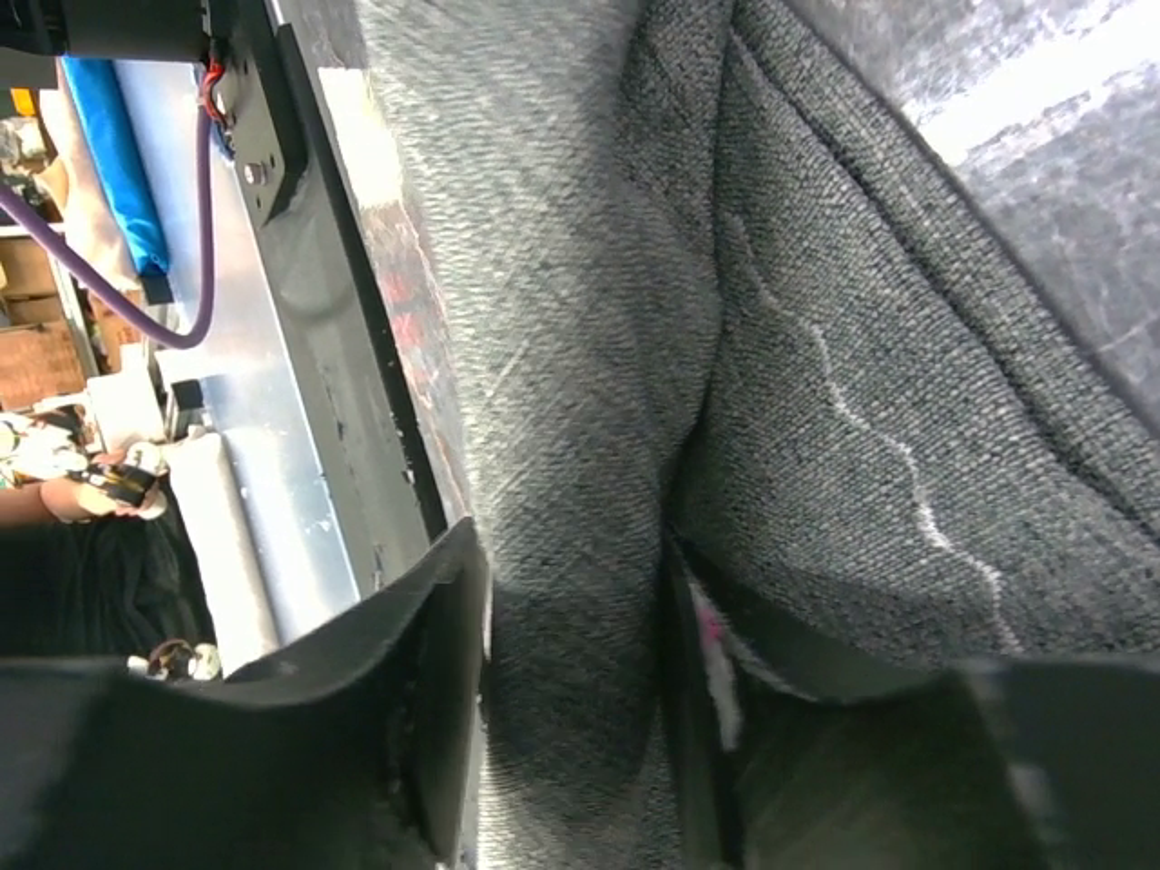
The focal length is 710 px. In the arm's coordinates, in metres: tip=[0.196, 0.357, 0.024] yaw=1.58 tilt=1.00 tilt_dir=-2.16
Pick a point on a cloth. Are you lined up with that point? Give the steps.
Cloth: pixel (738, 325)
Where the gripper would land, going straight down: (628, 512)
Gap right in the picture ≈ 0.027 m
Gap up in the picture ≈ 0.047 m
Picture right, in the arm's axes = (cos(yaw), sin(yaw)) = (cos(1.58), sin(1.58)) = (-0.009, 1.000)
Picture up, in the arm's axes = (-sin(yaw), cos(yaw)) = (-1.000, -0.009)
Move = gap right × picture right + gap up × picture up = 0.027 × (-0.009, 1.000) + 0.047 × (-1.000, -0.009) = (-0.047, 0.027) m
Target = tip + move = (0.196, 0.357) + (-0.047, 0.027) = (0.149, 0.384) m
Length of the move = √((-0.047)² + 0.027²) = 0.054 m
Lined up (within 0.02 m)? 0.054 ≥ 0.02, so no
